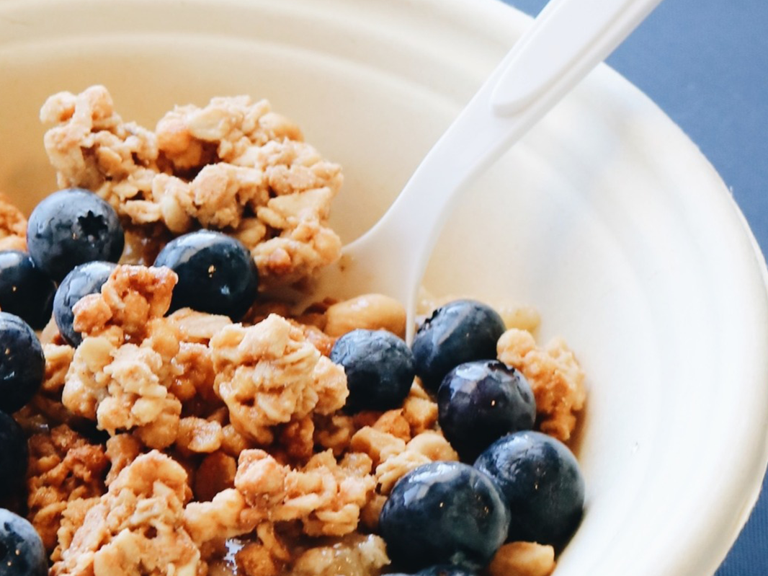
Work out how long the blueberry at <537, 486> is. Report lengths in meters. 0.015 m
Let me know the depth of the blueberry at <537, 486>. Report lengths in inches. 6.7 in
